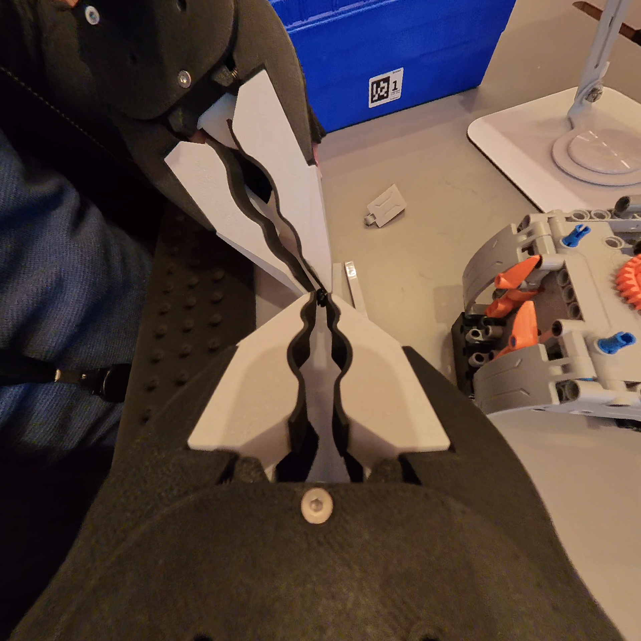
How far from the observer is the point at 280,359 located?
3.49 inches

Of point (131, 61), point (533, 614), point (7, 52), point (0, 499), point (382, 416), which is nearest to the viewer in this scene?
point (533, 614)

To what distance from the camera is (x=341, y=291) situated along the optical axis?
235 mm

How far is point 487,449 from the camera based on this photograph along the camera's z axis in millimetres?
63

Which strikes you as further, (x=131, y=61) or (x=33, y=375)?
(x=33, y=375)

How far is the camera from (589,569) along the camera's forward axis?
0.139 meters

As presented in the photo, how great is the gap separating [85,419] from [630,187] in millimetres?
493

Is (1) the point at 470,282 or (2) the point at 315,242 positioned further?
(1) the point at 470,282

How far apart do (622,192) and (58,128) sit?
0.512m

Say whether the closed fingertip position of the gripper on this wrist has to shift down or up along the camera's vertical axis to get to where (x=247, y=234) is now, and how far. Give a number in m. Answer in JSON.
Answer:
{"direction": "up", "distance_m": 0.030}

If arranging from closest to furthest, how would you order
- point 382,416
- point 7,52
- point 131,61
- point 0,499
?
point 382,416
point 131,61
point 0,499
point 7,52

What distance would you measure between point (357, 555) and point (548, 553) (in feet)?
0.112

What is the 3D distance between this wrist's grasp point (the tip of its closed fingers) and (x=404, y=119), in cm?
31.6

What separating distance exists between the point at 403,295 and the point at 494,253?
0.089 meters

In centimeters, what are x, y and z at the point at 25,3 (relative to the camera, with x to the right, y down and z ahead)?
(-23.6, -25.4, 21.5)

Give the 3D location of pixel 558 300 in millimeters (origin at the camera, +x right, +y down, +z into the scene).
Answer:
(103, -9, 117)

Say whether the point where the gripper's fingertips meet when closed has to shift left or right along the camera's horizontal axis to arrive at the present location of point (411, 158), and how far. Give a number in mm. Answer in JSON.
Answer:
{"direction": "right", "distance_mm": 102}

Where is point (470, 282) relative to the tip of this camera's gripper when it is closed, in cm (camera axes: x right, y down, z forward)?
(9.0, -0.8, 1.1)

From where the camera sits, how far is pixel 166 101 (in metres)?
0.119

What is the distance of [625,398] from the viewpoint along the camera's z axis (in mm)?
89

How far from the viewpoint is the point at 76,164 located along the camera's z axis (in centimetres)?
27.0

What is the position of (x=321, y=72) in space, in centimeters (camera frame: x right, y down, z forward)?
(0.1, -26.0, 28.2)

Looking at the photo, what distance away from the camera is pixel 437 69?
1.023 ft

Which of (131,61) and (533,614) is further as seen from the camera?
(131,61)

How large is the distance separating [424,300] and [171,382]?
206 mm

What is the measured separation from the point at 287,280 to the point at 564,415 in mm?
193

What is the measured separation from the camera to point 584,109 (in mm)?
282
